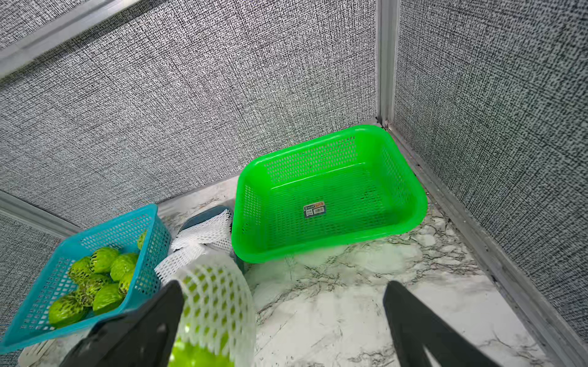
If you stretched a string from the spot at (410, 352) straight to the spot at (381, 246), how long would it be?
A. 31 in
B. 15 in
B.
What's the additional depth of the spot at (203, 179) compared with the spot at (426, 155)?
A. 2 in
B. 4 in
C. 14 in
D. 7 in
D.
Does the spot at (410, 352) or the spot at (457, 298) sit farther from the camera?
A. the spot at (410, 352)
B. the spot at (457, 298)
B.
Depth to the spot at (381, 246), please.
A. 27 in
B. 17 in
B.
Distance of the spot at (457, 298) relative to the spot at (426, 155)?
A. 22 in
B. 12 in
B.
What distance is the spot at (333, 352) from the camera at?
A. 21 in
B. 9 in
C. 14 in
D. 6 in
C.
